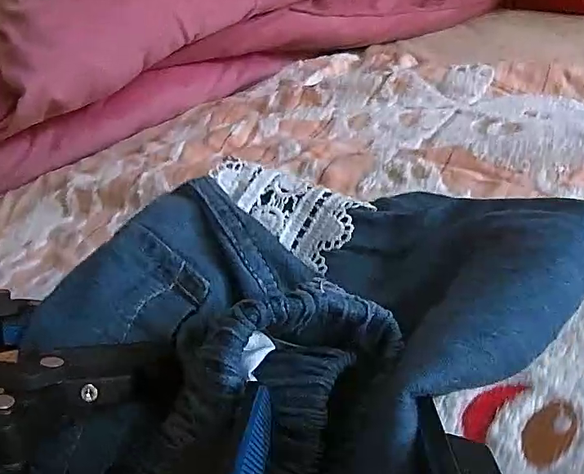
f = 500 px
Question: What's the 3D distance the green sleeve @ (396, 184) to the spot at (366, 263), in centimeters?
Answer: No green sleeve visible

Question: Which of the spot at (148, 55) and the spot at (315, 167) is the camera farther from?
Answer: spot at (148, 55)

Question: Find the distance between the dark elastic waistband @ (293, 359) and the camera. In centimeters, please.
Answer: 12.5

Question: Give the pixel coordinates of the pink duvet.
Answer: (195, 0)

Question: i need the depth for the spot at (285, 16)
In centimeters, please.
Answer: 66.5

